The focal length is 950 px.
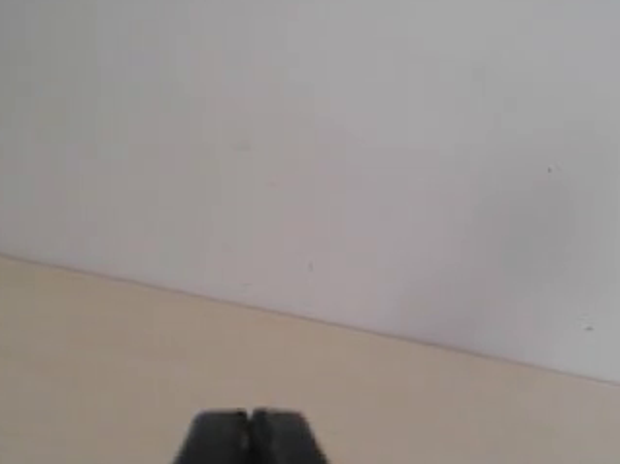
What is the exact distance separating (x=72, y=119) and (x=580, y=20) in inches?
14.42

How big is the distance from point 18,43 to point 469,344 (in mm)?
425

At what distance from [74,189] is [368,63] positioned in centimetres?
22.8

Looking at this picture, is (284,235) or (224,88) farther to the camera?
(284,235)

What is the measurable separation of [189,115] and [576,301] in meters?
0.355

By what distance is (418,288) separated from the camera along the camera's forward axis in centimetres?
76.3

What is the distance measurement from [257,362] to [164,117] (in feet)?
0.602

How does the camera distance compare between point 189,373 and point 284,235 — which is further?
point 284,235

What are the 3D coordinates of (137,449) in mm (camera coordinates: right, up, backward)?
(-95, -119, -522)

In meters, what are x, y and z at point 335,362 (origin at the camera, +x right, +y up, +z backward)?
(0.018, -0.095, -0.698)

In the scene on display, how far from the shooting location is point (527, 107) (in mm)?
719

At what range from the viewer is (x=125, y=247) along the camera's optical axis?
0.701 metres

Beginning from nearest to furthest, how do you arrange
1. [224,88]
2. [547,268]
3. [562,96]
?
[224,88] < [562,96] < [547,268]

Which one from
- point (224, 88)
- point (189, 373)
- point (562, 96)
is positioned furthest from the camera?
point (562, 96)

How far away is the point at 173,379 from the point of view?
60.1 centimetres

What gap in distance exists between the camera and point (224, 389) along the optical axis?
612 millimetres

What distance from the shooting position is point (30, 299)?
2.086 ft

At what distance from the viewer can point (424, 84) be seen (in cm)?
69.5

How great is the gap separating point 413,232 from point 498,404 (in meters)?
0.143

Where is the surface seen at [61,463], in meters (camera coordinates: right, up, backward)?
(-0.129, -0.120, -0.489)

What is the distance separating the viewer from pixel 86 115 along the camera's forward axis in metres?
0.656

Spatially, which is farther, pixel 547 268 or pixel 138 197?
pixel 547 268

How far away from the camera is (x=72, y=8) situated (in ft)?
2.052
